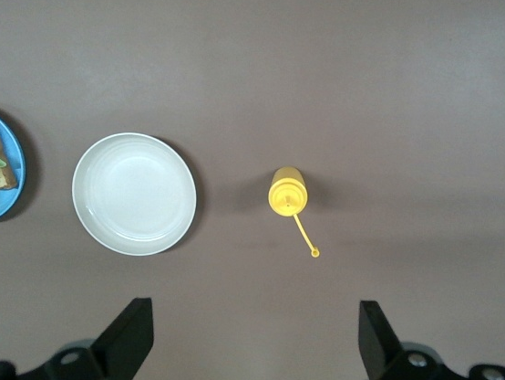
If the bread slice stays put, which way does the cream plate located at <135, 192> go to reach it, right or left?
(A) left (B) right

(A) left

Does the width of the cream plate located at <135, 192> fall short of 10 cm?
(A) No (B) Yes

(A) No

